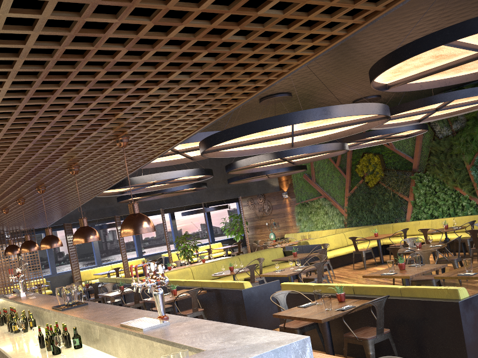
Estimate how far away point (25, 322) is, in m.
7.163
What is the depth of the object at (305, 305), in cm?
658.7
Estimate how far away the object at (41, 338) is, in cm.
585.2
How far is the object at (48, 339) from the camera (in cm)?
563.0
